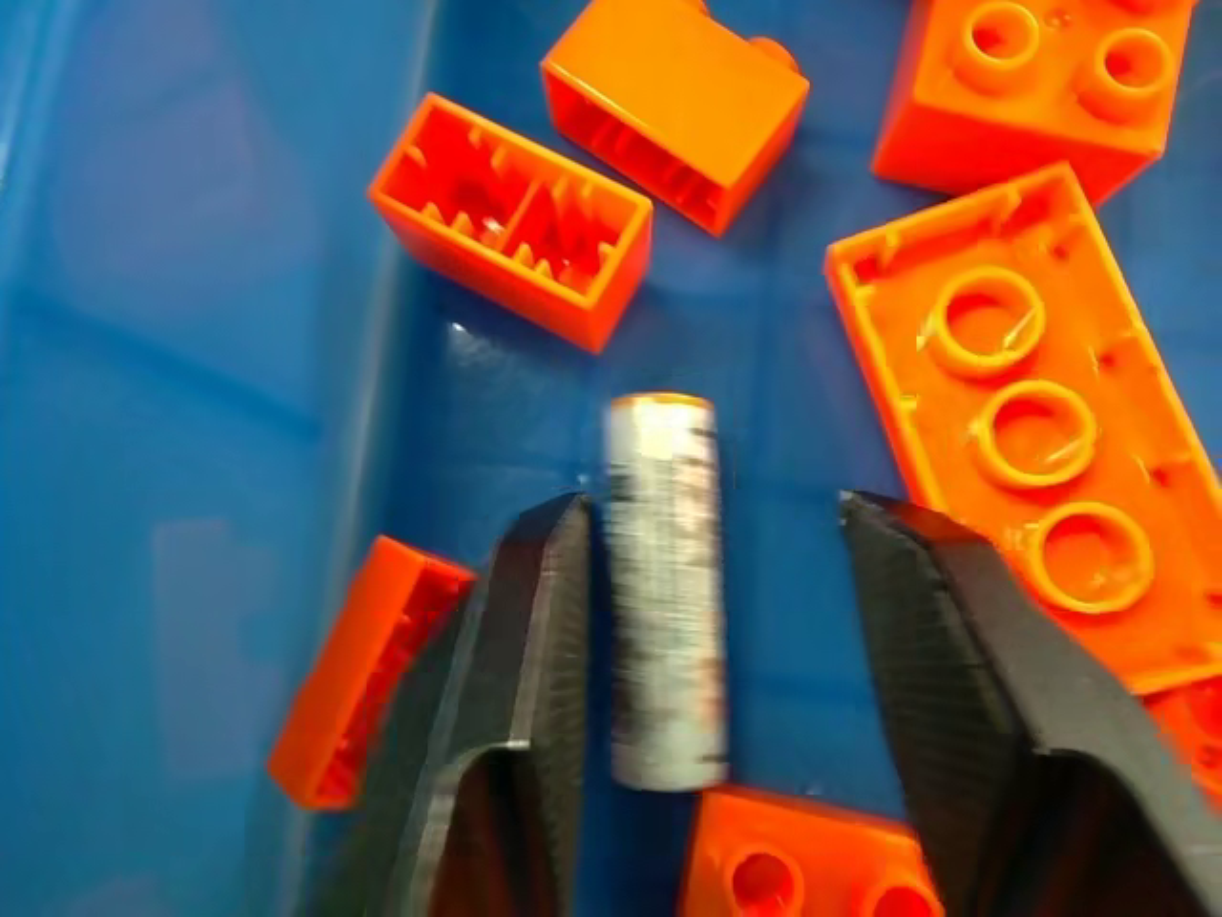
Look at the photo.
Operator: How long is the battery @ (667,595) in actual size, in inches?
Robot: ~2.0 in
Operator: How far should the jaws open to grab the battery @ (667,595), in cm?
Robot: ~1.5 cm
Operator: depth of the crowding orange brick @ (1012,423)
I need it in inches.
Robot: ~3.9 in
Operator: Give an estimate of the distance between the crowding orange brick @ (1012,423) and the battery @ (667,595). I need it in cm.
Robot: ~5.2 cm
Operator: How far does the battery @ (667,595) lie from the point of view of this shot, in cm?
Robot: ~9.9 cm
